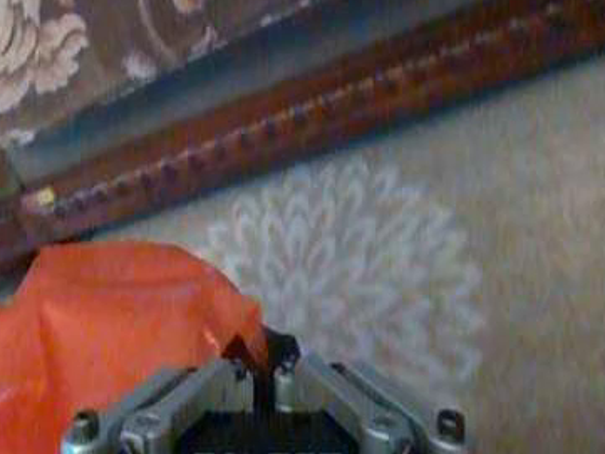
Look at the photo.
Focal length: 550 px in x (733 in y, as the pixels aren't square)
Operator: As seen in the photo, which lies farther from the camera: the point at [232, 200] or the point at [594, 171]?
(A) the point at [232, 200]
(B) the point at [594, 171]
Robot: A
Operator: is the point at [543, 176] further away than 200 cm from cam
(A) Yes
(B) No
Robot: B
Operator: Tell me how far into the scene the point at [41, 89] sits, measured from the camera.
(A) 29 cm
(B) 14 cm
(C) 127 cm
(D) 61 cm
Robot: D
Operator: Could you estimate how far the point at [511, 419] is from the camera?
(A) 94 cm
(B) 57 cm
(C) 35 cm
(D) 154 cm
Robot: B
